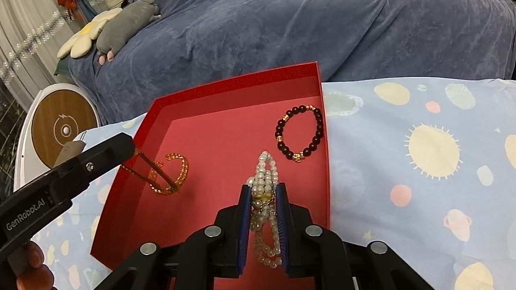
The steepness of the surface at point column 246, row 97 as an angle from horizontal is 86°.
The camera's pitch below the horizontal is 49°.
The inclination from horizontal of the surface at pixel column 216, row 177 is 1°.
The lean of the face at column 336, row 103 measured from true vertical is 90°.
